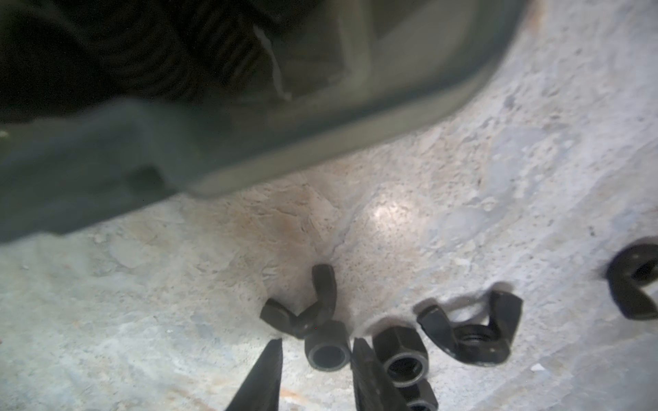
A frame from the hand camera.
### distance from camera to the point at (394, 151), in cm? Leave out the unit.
7.0

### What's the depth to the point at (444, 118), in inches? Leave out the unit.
2.6

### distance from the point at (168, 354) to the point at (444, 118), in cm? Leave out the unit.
13.8

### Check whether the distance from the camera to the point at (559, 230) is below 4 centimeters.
No.

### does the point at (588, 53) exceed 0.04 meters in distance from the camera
Yes.

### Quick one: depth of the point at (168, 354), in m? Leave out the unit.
0.102

